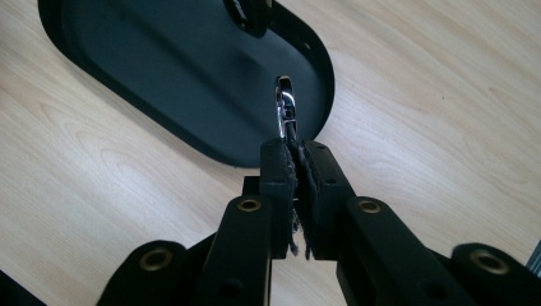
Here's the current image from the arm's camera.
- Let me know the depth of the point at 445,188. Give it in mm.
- Approx. 276mm.
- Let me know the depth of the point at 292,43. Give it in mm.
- Approx. 282mm.
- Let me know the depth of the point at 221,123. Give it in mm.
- Approx. 272mm.
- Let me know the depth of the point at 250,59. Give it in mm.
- Approx. 279mm.
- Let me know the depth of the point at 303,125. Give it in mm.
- Approx. 275mm.
